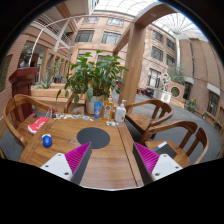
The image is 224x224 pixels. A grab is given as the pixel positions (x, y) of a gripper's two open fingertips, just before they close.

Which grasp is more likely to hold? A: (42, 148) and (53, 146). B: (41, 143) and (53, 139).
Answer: B

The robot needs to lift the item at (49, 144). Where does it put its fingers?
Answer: [[41, 141], [53, 139]]

